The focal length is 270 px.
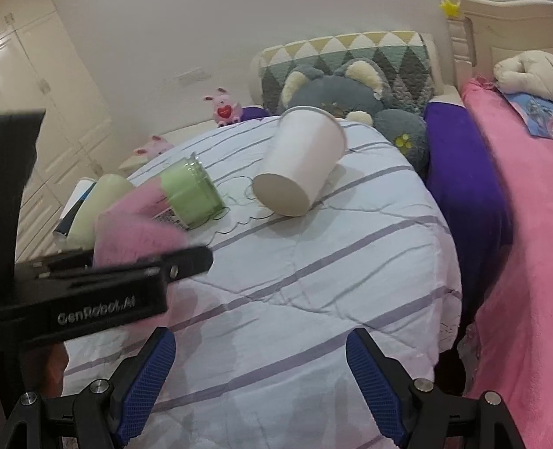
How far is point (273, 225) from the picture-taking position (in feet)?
0.76

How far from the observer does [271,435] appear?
4.23 inches

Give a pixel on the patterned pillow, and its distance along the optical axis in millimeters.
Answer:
(352, 55), 788 millimeters

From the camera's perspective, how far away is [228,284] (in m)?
0.20

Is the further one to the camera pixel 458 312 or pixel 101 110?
pixel 101 110

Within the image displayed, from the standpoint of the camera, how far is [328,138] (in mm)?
223

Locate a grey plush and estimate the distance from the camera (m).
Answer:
(348, 88), 0.750 m

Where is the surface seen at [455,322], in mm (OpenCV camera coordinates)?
(226, 112, 266)

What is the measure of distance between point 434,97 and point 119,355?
39.43 inches

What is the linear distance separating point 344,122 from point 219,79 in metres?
1.18

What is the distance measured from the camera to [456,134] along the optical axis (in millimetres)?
521

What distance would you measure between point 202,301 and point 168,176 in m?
0.12

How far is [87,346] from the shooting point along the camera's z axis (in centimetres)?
18.8

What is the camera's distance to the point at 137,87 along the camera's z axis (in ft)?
4.82

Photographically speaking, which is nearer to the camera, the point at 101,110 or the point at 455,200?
the point at 455,200

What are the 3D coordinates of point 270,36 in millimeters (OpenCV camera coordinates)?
(-12, -851, 998)

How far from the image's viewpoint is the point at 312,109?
23.0 centimetres

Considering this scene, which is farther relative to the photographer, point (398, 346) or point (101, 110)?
point (101, 110)

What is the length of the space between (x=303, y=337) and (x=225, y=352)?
4.9 centimetres
